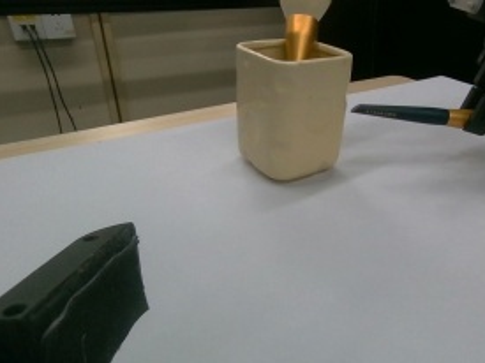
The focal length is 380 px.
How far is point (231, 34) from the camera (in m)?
1.586
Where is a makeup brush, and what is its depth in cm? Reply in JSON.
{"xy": [452, 118], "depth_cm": 37.8}
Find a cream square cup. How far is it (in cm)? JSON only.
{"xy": [291, 92], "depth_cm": 30.0}
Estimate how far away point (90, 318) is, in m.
0.070
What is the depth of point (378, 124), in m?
0.490
